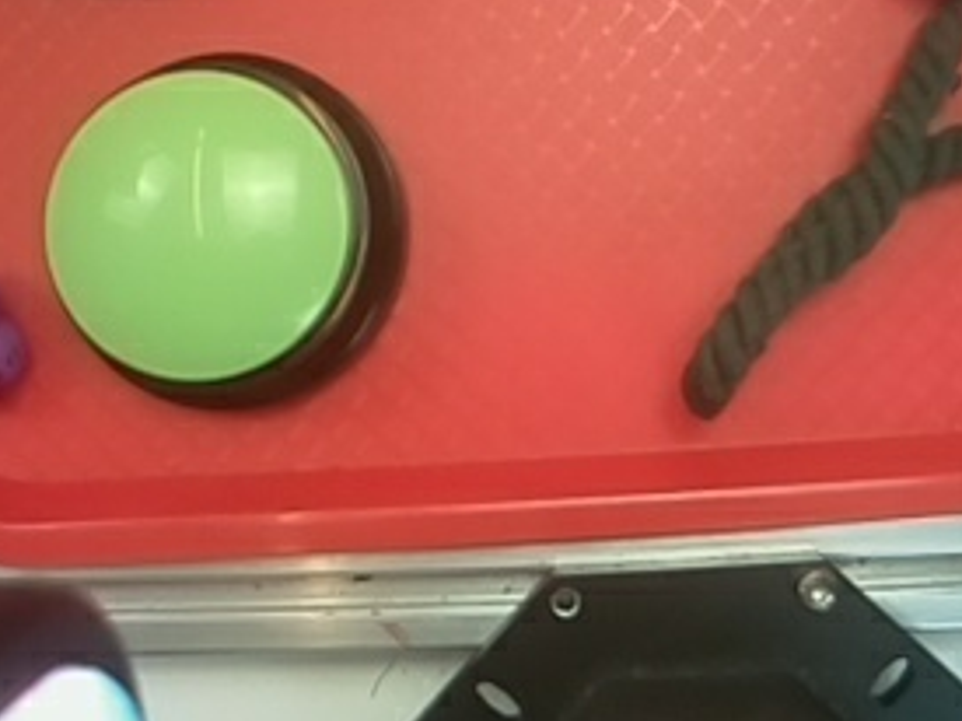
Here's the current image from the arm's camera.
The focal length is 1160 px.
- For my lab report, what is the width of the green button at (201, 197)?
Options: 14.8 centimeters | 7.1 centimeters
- 7.1 centimeters
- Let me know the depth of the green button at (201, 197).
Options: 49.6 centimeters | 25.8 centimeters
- 25.8 centimeters
